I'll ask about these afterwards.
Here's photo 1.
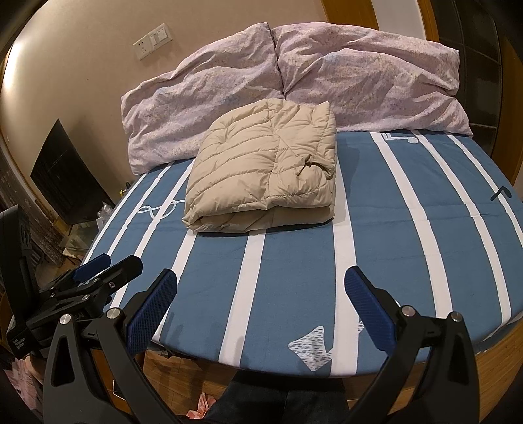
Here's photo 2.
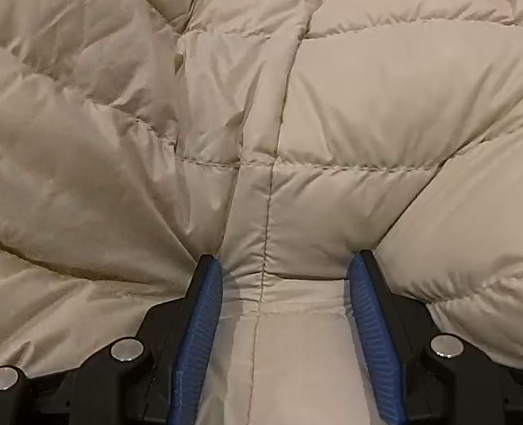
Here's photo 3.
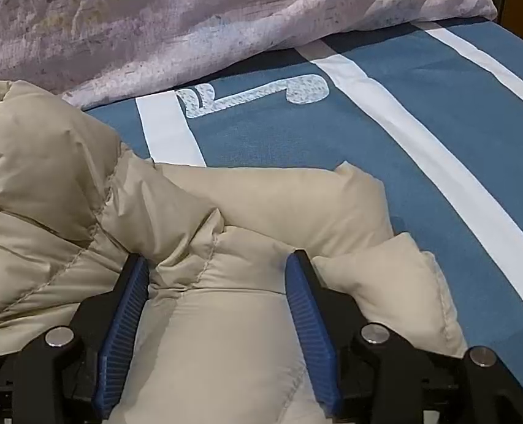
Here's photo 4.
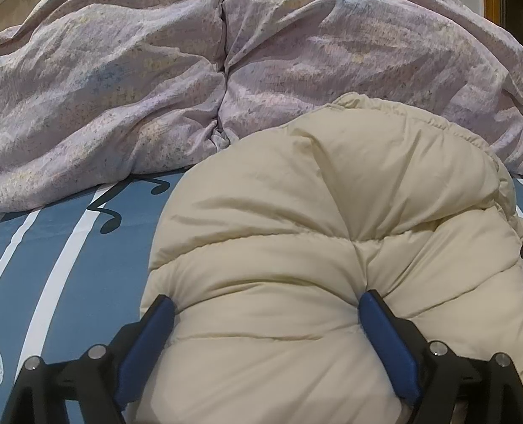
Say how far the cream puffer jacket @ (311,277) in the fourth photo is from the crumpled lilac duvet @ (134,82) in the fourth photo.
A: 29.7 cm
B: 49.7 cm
A
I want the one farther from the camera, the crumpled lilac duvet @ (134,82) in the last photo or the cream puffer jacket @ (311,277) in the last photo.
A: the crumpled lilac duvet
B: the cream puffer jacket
A
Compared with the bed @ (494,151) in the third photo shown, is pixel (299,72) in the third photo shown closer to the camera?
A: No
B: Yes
A
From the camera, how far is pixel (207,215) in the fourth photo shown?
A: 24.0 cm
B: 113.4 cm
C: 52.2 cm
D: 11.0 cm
D
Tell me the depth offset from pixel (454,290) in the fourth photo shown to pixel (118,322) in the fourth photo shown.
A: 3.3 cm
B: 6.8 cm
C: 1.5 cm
B
